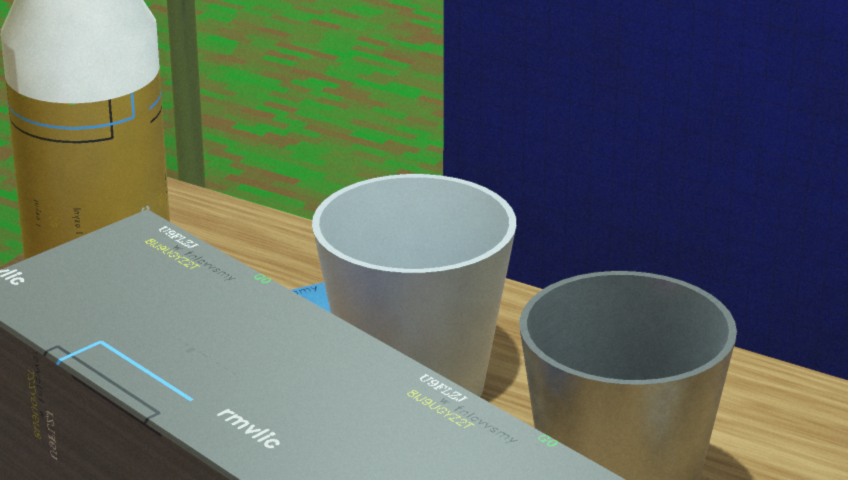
What's the straight distance from the cup located at (419, 237) over to the surface at (435, 138)? Reply in plain English. -> They're about 1.71 m apart.
Estimate the distance from the camera to the surface at (517, 257). Reply in plain English. -> The camera is 1.50 m from the surface at (517, 257).
If I'm looking through this camera, how far away is the surface at (365, 114)? Reply in plain English. -> The surface at (365, 114) sits about 2.77 m away.
distance the surface at (365, 114) and the surface at (381, 305)
Reply in plain English. -> Estimated: 1.85 m.
Length of the straight line joining the surface at (401, 251) and the surface at (641, 344)? Reply in plain English. -> Roughly 0.14 m.
Relative to the camera, is the cup located at (419, 237) nearer than the surface at (435, 138)? -> yes
